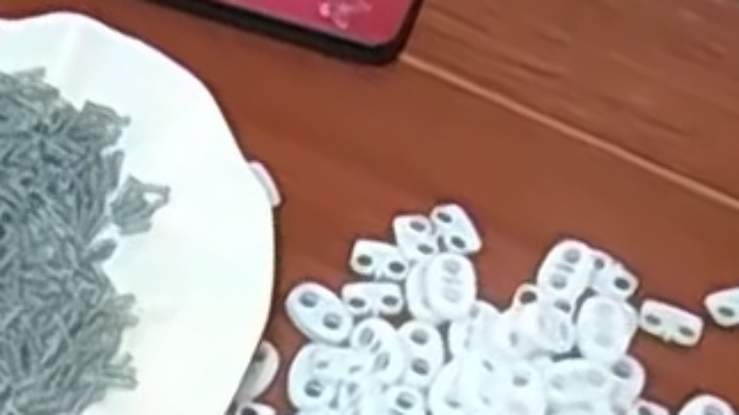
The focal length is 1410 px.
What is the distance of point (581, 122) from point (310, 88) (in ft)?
0.305

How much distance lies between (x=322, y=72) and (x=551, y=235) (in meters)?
0.098

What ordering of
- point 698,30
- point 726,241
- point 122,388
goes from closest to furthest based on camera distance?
1. point 122,388
2. point 726,241
3. point 698,30

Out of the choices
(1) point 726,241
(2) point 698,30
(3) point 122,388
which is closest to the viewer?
(3) point 122,388

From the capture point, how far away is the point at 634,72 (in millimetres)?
510

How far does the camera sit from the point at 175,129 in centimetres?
44.7

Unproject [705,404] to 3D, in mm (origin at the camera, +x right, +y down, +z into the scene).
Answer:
(98, 58, 426)

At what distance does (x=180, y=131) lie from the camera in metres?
0.446

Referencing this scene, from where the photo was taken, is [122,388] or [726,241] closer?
[122,388]

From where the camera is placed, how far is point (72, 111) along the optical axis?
0.449 metres

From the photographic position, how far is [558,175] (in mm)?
476

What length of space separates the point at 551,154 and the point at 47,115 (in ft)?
0.550

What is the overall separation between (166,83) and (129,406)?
113 mm

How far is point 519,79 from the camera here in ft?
1.645

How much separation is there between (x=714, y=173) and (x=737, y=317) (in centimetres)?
5.7

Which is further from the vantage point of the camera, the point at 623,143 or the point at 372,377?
the point at 623,143

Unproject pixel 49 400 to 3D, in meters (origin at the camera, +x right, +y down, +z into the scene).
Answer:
(-0.092, 0.055, 0.397)

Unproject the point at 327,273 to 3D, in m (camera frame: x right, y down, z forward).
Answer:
(-0.013, 0.021, 0.441)

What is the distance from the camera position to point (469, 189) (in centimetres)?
46.9

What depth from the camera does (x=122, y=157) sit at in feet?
1.457

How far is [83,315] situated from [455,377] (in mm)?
111

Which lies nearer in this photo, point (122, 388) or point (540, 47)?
point (122, 388)

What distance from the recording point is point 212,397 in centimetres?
39.3
